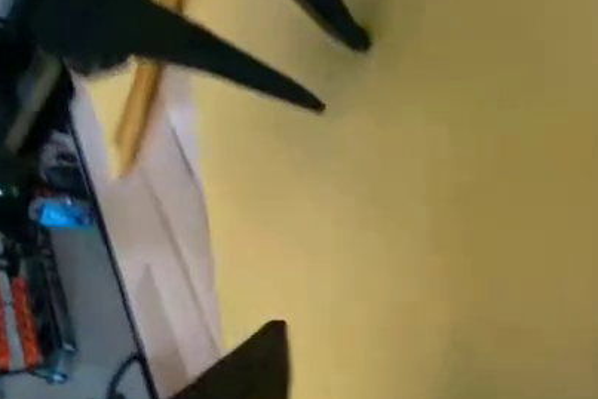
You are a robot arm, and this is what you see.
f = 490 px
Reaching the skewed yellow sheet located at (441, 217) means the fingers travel 2.4 cm to the right, 1.6 cm up and 5.0 cm forward.
